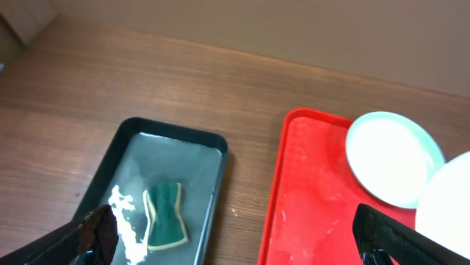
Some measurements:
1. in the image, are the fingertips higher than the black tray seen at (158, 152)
Nope.
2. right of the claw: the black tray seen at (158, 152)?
Nope.
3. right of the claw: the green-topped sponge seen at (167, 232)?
Nope.
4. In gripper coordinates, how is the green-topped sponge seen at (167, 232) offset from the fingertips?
Left 94 mm, down 196 mm, forward 164 mm.
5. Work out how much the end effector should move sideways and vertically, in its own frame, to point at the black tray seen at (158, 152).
Left 134 mm, down 141 mm.
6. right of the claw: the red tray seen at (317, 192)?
Yep.
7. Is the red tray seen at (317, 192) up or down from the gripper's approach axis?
Down.
